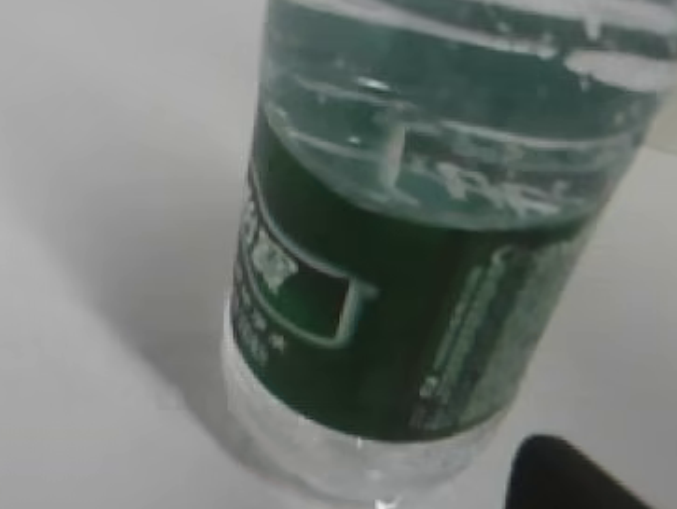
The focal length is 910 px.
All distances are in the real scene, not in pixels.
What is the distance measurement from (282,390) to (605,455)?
0.240 ft

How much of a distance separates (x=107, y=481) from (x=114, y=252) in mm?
57

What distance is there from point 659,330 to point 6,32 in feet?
0.62

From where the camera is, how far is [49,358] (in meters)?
0.18

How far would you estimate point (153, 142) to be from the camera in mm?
235

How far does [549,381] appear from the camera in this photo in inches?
7.56

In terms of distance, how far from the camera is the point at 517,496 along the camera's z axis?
0.12 meters

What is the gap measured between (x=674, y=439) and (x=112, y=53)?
175 millimetres

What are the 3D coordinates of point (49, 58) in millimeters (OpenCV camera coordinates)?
(-81, -55, 250)

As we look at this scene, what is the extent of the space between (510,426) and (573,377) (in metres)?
0.02

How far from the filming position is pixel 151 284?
0.652ft

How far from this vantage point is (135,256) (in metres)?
0.20

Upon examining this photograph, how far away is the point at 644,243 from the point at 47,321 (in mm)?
145

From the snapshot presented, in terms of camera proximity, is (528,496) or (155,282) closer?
(528,496)

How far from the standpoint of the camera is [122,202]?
0.704 feet

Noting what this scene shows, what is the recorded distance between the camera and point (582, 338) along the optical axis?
20.3 centimetres

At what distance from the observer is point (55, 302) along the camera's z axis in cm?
18.8

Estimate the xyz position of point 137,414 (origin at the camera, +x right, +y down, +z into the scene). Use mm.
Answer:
(-39, 31, 174)

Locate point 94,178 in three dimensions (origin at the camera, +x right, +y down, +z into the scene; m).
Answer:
(-0.060, -0.019, 0.218)
